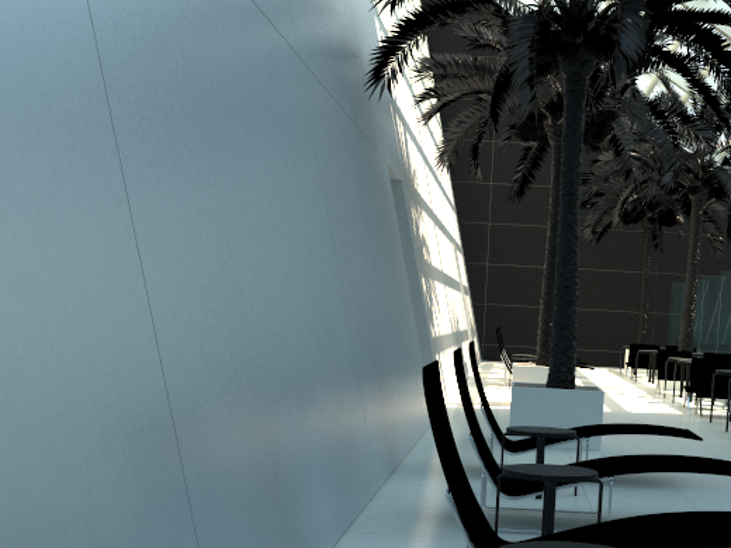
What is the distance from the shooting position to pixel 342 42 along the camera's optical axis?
12917 millimetres

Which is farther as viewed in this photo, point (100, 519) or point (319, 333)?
point (319, 333)

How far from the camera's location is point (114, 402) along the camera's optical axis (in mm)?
3875

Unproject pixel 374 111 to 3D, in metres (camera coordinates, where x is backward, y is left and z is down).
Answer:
(-15.27, -0.14, -1.90)

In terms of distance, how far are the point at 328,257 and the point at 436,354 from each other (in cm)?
954

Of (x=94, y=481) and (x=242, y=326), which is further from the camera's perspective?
(x=242, y=326)

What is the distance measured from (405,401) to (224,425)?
24.9 ft

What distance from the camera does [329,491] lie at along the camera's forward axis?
23.8ft

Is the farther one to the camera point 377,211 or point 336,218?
point 377,211

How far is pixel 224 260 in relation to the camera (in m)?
5.75

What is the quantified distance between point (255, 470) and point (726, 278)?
2270 cm

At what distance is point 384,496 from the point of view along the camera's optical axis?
907cm

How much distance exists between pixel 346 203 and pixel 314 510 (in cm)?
451

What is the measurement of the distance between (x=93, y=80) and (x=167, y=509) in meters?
1.45

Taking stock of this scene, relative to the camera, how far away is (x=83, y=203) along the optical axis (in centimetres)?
400

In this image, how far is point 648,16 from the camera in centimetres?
1221

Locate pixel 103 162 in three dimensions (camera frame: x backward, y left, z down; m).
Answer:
(-4.30, 0.86, -0.35)

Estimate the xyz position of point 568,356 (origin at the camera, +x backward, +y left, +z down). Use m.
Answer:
(-13.47, -2.24, 0.90)

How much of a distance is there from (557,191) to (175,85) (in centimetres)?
1436

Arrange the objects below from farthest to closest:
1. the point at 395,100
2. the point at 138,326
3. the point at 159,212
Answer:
the point at 395,100
the point at 159,212
the point at 138,326

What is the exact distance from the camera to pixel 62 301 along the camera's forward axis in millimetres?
3634

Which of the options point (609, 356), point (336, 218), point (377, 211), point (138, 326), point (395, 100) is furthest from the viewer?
point (609, 356)

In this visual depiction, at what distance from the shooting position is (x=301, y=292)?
25.1 feet
